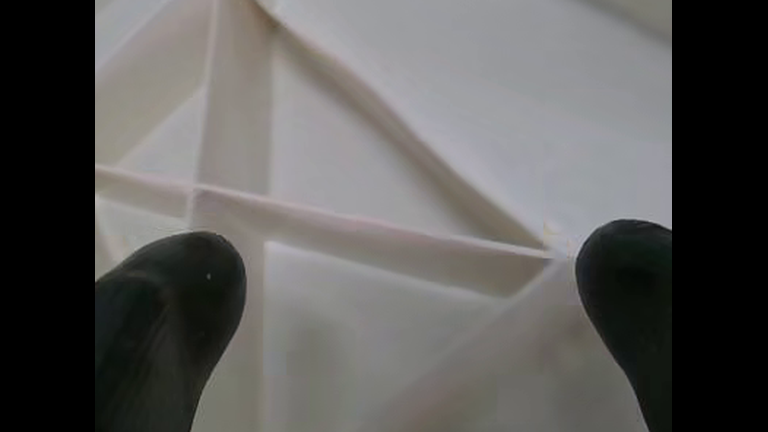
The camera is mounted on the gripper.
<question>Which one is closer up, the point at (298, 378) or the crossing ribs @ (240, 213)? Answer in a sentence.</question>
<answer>Weighing the point at (298, 378) against the crossing ribs @ (240, 213) for camera distance, the nearer is the point at (298, 378).</answer>
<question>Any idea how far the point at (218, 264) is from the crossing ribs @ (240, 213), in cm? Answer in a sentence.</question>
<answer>A straight line from the point at (218, 264) to the crossing ribs @ (240, 213) would be 7.1 centimeters long.</answer>
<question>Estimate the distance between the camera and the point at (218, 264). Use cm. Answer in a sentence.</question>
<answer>As far as I can tell, the point at (218, 264) is 8.6 centimeters from the camera.</answer>
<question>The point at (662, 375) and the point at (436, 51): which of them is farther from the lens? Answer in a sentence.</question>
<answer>Seen from the camera, of the point at (662, 375) and the point at (436, 51) the further one is the point at (436, 51).</answer>
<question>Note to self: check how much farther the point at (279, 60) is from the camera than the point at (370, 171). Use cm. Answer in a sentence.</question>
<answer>The distance from the camera to the point at (279, 60) exceeds that to the point at (370, 171) by 3.1 centimeters.</answer>
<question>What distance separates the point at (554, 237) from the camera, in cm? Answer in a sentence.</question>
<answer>Relative to the camera, the point at (554, 237) sits at a depth of 12.2 centimeters.</answer>
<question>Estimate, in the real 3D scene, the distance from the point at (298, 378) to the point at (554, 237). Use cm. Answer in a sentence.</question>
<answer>Measured point to point, the point at (298, 378) and the point at (554, 237) are 6.6 centimeters apart.</answer>
